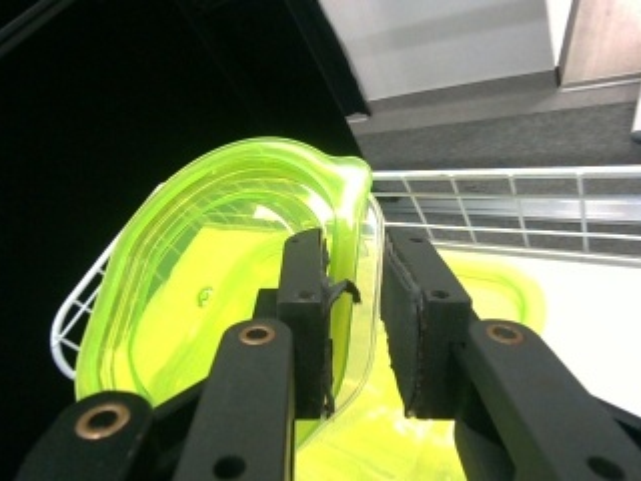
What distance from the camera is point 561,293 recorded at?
19.5 centimetres

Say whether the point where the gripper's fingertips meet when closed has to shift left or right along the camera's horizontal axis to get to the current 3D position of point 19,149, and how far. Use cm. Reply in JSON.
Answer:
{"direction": "left", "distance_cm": 67.8}

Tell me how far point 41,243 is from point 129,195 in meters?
0.240

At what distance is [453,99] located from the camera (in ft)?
5.610

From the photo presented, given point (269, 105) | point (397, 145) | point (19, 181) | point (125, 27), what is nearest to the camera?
point (19, 181)

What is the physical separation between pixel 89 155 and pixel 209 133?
13.70 inches

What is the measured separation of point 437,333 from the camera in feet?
0.254

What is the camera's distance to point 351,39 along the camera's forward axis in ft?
5.556

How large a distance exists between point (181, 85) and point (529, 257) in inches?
46.61

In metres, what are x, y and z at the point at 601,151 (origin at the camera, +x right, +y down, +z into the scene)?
(0.803, -0.255, 1.244)

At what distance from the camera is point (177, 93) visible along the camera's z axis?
119.4cm

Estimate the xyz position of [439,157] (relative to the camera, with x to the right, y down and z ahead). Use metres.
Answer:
(0.419, -0.294, 1.539)

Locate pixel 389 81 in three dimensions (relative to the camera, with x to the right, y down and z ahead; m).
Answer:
(0.284, -0.656, 1.792)

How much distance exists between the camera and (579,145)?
50.93 inches

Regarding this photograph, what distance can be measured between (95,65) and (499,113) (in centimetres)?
127.9

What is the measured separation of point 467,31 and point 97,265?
1541mm

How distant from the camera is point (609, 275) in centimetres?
19.1

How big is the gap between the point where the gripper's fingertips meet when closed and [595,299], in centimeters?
13.4

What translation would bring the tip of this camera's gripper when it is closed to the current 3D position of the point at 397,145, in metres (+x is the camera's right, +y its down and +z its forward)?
(0.291, -0.376, 1.580)

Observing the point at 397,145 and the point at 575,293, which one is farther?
the point at 397,145

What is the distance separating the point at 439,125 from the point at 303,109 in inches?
23.36

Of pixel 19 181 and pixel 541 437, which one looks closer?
pixel 541 437

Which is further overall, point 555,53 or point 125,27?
point 555,53

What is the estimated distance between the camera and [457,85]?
5.498 ft

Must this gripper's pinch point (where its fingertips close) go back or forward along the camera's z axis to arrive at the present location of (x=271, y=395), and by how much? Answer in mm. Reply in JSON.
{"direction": "back", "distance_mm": 52}

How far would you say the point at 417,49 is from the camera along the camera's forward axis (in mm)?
1619

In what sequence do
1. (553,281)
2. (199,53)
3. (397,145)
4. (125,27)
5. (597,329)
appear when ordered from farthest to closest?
(397,145) → (199,53) → (125,27) → (553,281) → (597,329)
